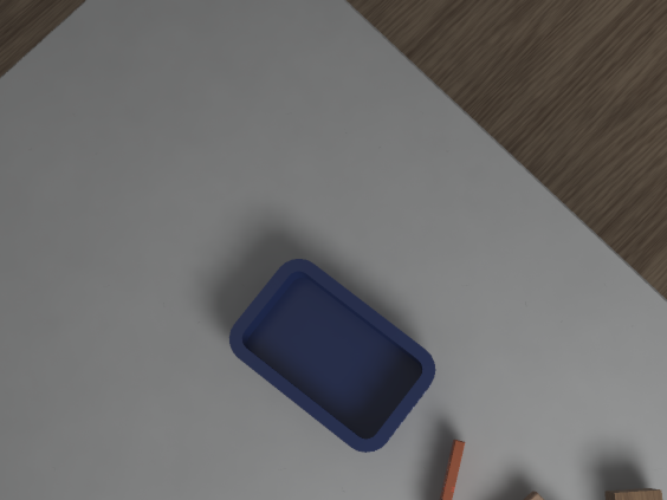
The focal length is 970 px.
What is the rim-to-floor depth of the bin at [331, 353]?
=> 2.5 cm.
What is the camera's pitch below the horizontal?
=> 78 degrees.
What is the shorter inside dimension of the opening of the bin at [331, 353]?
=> 6.5 cm.
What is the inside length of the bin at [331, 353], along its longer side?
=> 11.4 cm.
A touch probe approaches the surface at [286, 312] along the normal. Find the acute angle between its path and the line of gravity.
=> 0 degrees.
